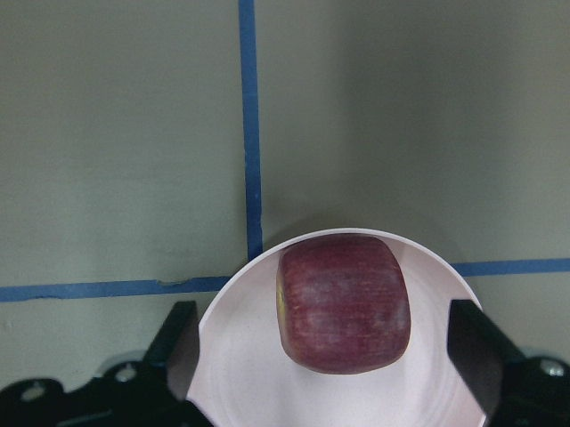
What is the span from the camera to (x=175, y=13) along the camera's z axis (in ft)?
0.825

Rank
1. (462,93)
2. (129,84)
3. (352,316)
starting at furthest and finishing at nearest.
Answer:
(462,93) > (129,84) > (352,316)

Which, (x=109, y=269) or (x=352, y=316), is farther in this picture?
(x=109, y=269)

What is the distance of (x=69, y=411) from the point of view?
0.095 meters

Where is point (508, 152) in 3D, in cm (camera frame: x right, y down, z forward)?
(14.7, -4.1, 28.4)

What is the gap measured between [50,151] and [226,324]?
0.151 m

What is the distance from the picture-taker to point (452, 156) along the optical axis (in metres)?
0.280

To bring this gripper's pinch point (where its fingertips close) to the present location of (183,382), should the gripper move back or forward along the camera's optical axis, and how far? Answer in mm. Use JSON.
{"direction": "back", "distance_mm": 32}

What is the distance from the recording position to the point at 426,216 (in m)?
0.282

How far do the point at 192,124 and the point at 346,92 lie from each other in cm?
10.0

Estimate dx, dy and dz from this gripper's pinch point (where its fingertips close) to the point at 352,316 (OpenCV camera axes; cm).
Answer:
(1.7, 1.1, 4.0)

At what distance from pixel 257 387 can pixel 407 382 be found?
0.105 meters

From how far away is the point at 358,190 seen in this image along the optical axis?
0.905ft

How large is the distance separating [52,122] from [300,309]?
18.6cm

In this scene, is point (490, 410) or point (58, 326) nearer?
point (490, 410)

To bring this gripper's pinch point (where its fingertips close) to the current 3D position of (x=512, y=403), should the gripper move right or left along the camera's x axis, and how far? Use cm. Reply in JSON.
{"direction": "right", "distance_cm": 3.2}

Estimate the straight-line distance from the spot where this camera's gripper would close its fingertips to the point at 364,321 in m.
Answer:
0.049

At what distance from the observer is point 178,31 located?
0.830ft

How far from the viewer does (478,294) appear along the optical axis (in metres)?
0.293

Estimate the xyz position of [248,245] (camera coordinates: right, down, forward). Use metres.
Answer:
(-0.028, 0.022, 0.272)

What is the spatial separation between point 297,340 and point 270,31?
18.4cm

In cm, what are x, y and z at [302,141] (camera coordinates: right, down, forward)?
(0.7, -4.5, 26.8)

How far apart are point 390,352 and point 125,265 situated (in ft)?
0.557

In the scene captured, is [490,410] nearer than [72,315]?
Yes

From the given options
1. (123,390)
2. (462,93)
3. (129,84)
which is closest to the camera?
(123,390)

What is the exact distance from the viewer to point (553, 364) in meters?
0.098

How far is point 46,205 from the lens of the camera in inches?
10.10
